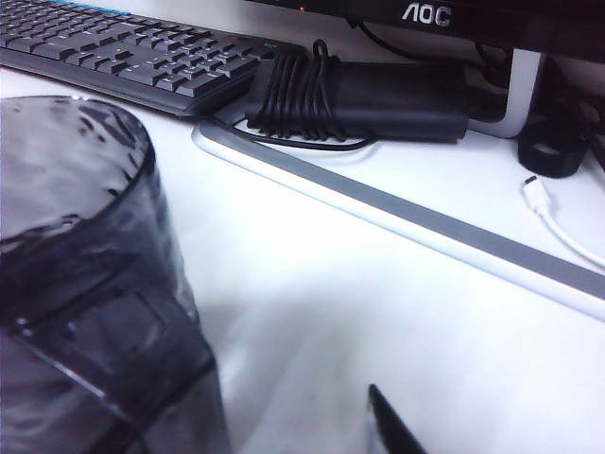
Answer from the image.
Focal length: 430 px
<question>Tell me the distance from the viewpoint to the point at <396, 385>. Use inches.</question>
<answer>Somewhere near 6.2 inches.</answer>
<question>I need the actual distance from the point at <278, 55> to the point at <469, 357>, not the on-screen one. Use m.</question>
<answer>It's about 0.244 metres.</answer>
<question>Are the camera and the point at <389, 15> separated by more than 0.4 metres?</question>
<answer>no</answer>
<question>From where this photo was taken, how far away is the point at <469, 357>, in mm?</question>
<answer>Roughly 166 millimetres from the viewpoint.</answer>
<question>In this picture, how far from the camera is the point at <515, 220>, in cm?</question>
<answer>I'd estimate 22.8 centimetres.</answer>
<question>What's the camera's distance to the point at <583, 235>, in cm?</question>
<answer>Maybe 21.8 centimetres.</answer>
